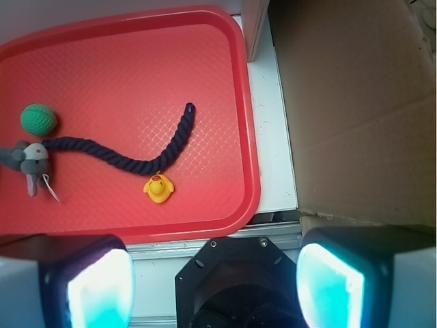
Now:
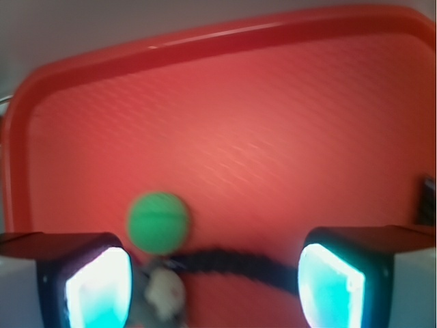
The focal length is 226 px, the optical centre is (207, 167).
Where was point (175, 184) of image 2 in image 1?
[55, 106]
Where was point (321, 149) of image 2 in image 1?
[132, 88]
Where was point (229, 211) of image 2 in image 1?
[81, 120]
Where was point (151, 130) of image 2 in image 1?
[46, 78]
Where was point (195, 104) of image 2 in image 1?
[70, 64]
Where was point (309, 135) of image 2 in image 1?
[127, 80]
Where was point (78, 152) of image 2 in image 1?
[7, 91]
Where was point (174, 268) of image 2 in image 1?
[44, 145]
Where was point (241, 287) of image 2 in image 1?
[82, 160]
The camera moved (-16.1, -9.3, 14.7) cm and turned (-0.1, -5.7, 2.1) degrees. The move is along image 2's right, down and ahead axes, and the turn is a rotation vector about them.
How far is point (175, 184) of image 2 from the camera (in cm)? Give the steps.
Same point in image 1: (55, 106)
Lens distortion: too large to triangulate
Estimated depth: about 17.9 cm
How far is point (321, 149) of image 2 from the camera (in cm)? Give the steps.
Same point in image 1: (132, 88)
Lens distortion: small
Corrected for the turn = (132, 88) rotated by (0.1, 5.7, -2.1) degrees = (153, 92)
Parallax in x = 153 - 321 = -168 px
Pixels from centre = 153 - 207 = -54 px
Depth = (focal length * move right - pixels from centre * move ahead) / parallax = (226 * (-16.1) - (-54) * 14.7) / (-168) = (-3638.6 - (-793.8)) / (-168) = -2844.8 / (-168) = 16.9 cm
